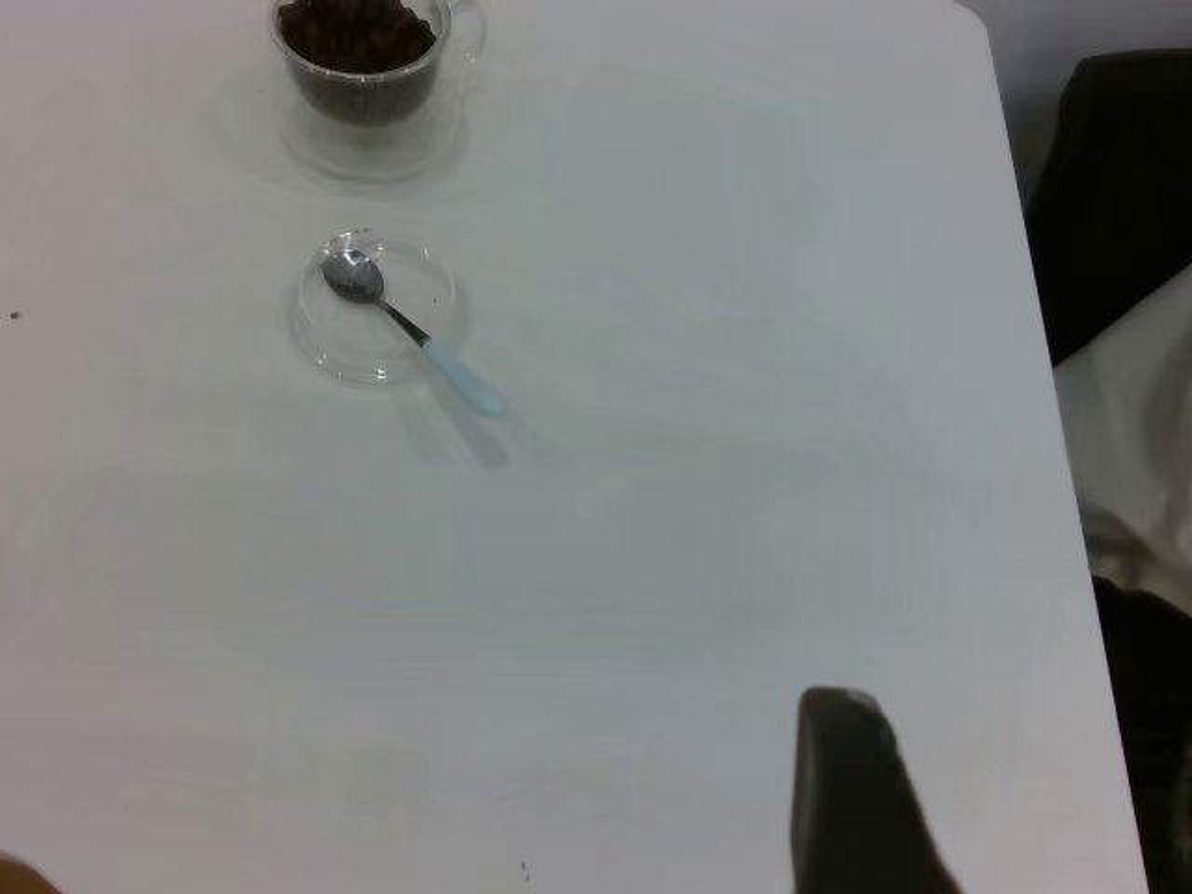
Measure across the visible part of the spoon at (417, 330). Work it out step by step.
Real size ≈ 11.7 cm
Opposite edges: (330, 257), (506, 404)
Size in pixels = √((506 − 330)² + (404 − 257)²) = 229 px
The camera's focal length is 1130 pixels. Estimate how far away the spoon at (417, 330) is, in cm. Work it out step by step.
Depth = focal length × real size ÷ size in pixels = 1130 × 11.7 ÷ 229 = 57.7 cm
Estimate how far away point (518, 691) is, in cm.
47.0
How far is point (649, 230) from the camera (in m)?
0.608
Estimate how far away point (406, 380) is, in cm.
54.3
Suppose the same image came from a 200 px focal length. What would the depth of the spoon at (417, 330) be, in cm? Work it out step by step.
Depth = focal length × real size ÷ size in pixels = 200 × 11.7 ÷ 229 = 10.2 cm
